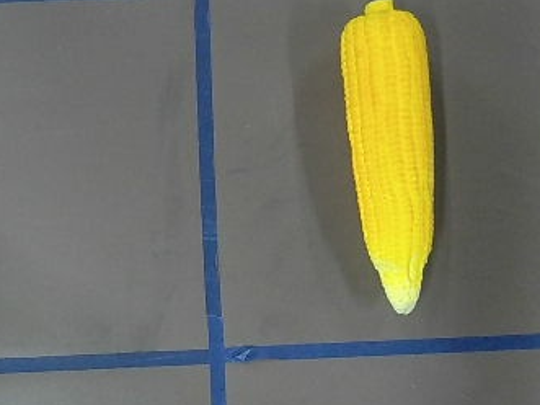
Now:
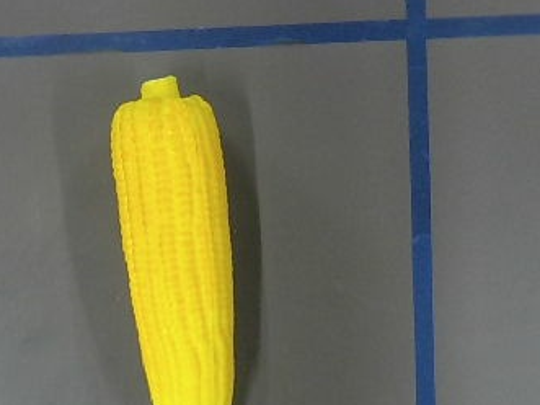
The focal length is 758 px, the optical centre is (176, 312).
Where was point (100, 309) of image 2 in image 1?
[320, 183]
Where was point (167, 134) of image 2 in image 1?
[392, 36]
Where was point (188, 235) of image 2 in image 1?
[407, 112]
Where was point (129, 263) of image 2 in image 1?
[357, 137]
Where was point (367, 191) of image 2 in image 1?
[529, 93]
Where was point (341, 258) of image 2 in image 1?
[508, 145]
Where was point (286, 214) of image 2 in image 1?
[465, 111]
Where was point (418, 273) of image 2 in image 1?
out of view
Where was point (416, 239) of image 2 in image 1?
out of view
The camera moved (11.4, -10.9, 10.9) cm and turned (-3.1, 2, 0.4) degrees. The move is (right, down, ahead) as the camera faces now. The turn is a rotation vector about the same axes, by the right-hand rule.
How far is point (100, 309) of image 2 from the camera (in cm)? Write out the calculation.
Match in image 1: (320, 183)
Lens distortion: small
With the camera's turn undone = (320, 183) rotated by (3.1, -2, -0.4) degrees = (293, 140)
Shift in x = 293 - 100 = 193 px
Pixels from centre = 293 - 176 = 117 px
Depth = (focal length · move right - pixels from centre · move ahead) / shift = (758 · 11.4 - 117 · 10.9) / 193 = (8641.2 - 1275.3) / 193 = 7365.9 / 193 = 38.2 cm
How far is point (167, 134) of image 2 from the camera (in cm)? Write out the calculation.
Match in image 1: (392, 36)
Lens distortion: small
With the camera's turn undone = (392, 36) rotated by (3.1, -2, -0.4) degrees = (366, -10)
Shift in x = 366 - 167 = 199 px
Pixels from centre = 366 - 176 = 190 px
Depth = (focal length · move right - pixels from centre · move ahead) / shift = (758 · 11.4 - 190 · 10.9) / 199 = (8641.2 - 2071) / 199 = 6570.2 / 199 = 33.0 cm
